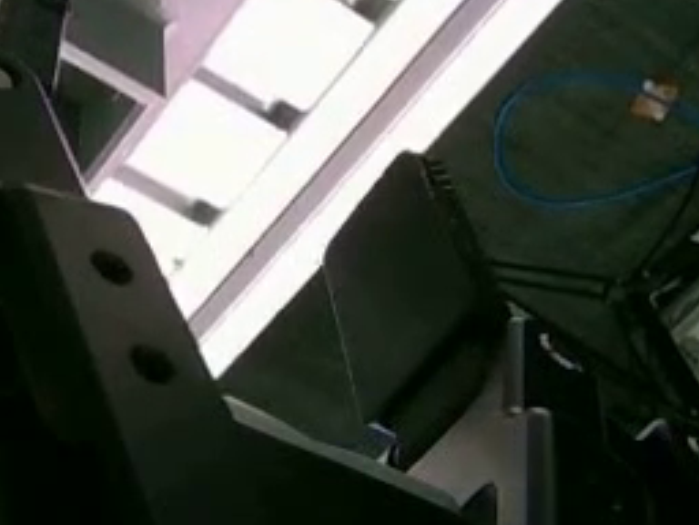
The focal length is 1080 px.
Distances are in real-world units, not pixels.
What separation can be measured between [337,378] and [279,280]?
1260 millimetres

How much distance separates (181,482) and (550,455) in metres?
0.040

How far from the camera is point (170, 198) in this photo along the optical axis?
0.319 meters

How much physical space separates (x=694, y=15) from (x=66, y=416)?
1.337m

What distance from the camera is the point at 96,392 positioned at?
76 mm

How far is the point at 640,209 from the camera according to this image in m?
1.478

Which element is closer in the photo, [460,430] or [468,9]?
[460,430]

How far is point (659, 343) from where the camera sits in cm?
130.6

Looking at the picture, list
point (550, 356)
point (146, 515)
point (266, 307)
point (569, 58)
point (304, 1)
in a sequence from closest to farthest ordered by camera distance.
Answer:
point (146, 515), point (550, 356), point (304, 1), point (266, 307), point (569, 58)

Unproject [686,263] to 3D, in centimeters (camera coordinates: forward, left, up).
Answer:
(137.8, -39.2, 0.2)

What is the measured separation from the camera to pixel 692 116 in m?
1.402

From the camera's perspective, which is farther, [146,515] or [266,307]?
[266,307]

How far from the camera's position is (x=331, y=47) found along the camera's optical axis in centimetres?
29.7

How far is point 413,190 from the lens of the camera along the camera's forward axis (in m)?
0.152

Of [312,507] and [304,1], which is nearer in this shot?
[312,507]

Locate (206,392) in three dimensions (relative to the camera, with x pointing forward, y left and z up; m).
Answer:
(0.084, 0.011, -0.010)

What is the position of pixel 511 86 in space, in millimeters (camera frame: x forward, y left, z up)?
(1340, -191, 212)

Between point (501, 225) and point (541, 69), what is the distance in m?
0.228

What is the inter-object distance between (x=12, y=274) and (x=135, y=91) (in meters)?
0.163

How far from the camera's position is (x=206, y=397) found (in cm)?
8.3

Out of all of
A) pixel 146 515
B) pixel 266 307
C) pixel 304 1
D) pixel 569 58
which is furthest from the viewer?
pixel 569 58

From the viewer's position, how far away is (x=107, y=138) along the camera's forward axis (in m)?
0.253

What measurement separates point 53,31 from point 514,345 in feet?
0.229
